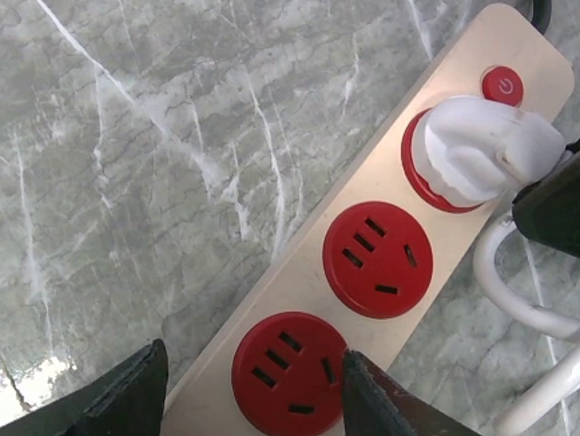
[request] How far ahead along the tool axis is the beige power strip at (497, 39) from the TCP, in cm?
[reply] 10.9
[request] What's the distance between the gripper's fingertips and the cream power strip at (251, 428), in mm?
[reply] 19
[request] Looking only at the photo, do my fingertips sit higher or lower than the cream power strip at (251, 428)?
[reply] higher
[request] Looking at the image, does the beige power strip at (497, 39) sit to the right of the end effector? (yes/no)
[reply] yes
